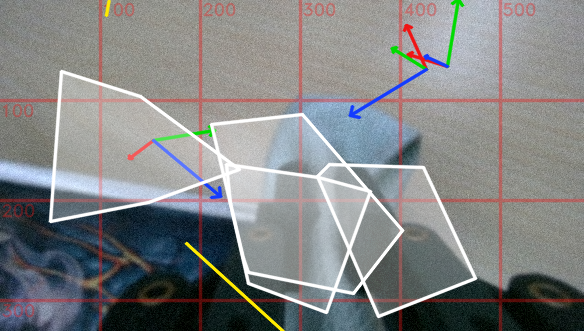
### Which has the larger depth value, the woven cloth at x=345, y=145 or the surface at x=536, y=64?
The surface at x=536, y=64

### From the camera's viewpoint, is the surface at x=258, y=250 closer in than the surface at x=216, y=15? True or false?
True

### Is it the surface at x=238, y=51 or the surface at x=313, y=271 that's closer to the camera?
The surface at x=313, y=271

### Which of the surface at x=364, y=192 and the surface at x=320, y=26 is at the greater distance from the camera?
The surface at x=320, y=26

